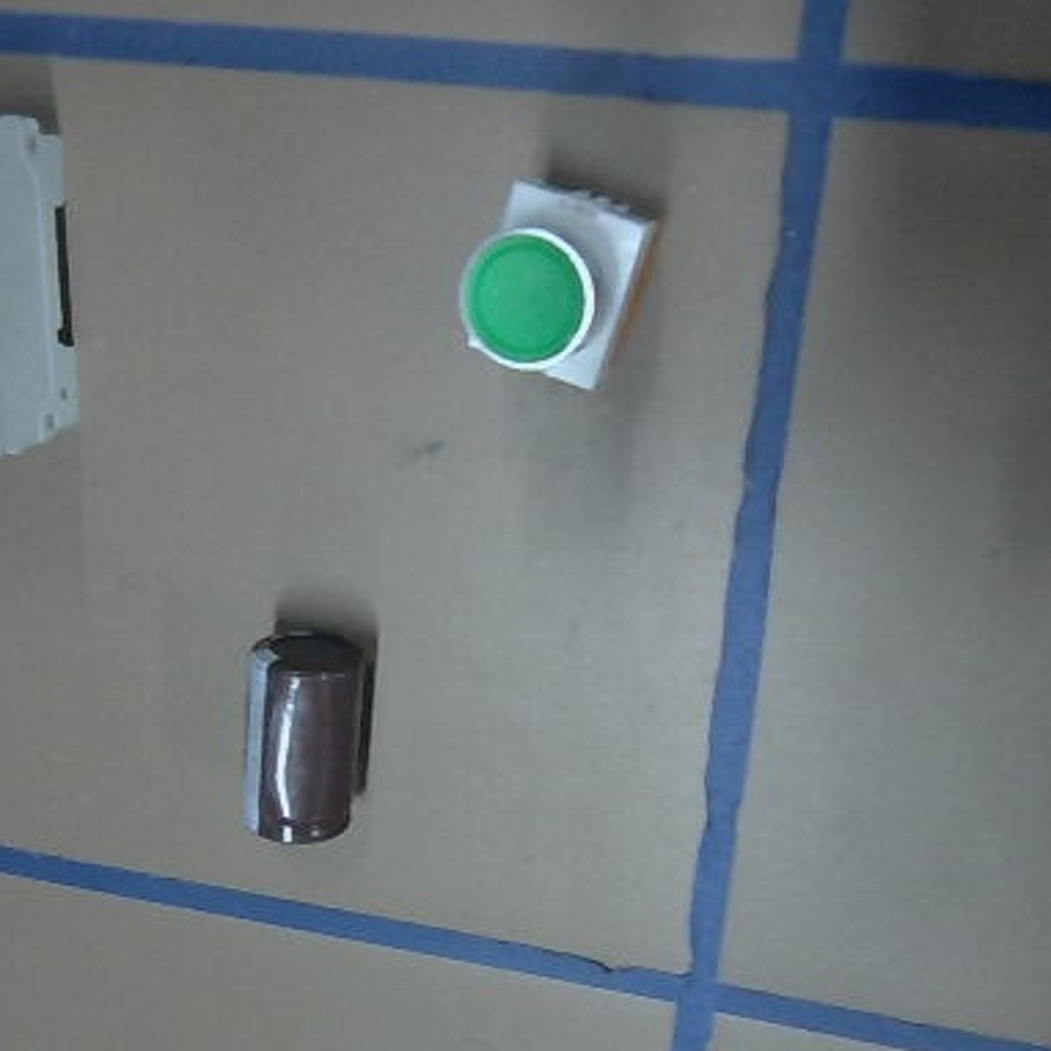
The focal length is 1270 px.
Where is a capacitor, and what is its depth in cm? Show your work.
Position in the image: (309, 675)
Opposite edges: (300, 843), (308, 634)
Size in pixels = sqrt((308 - 300)^2 + (843 - 634)^2) = 209 px
Real size ≈ 5.6 cm
Depth = focal length * real size / size in pixels = 1270 * 5.6 / 209 = 34.0 cm
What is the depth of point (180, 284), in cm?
32.5
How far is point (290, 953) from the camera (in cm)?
39.0
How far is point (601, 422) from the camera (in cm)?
31.3
